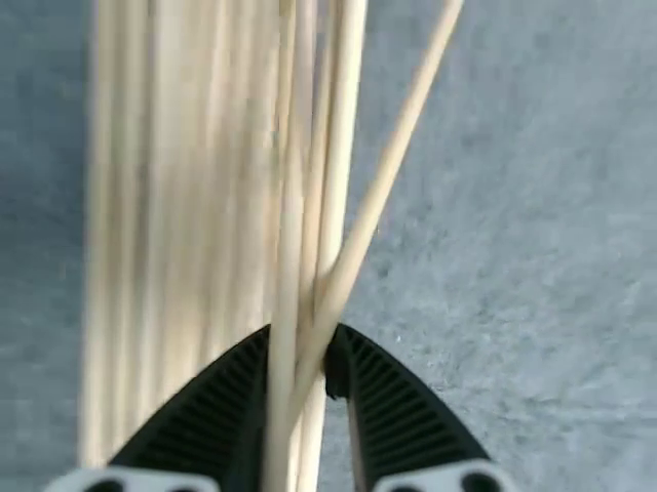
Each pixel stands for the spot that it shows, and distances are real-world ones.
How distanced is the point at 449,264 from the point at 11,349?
155mm

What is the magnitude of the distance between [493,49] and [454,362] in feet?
0.40

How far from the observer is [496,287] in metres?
0.18

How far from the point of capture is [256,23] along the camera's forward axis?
16.2 centimetres

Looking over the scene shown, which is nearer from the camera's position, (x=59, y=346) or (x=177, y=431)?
(x=177, y=431)

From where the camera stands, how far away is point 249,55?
6.35 inches

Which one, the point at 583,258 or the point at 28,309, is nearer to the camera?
the point at 28,309

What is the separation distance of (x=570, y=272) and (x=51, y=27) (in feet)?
0.68

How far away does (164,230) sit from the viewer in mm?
160

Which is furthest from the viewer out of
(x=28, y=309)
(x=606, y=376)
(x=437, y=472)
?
(x=606, y=376)

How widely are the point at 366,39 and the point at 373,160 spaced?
0.04 meters

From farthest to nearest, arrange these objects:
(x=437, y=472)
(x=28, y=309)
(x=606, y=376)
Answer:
1. (x=606, y=376)
2. (x=28, y=309)
3. (x=437, y=472)

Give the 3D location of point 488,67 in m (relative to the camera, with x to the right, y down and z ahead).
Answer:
(0.057, -0.069, 0.178)

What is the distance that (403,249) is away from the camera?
0.17m

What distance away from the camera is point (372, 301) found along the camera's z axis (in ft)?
0.56

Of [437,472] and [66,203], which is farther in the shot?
[66,203]

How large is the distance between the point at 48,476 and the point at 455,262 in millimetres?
160

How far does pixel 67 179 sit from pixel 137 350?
0.206ft

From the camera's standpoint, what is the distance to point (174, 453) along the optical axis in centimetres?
8.1

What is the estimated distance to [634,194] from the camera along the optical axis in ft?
0.61

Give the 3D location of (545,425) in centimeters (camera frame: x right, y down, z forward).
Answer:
(7.8, 6.8, 17.8)

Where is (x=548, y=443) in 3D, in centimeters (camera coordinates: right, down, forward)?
(7.9, 7.5, 17.8)

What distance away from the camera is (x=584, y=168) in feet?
0.60
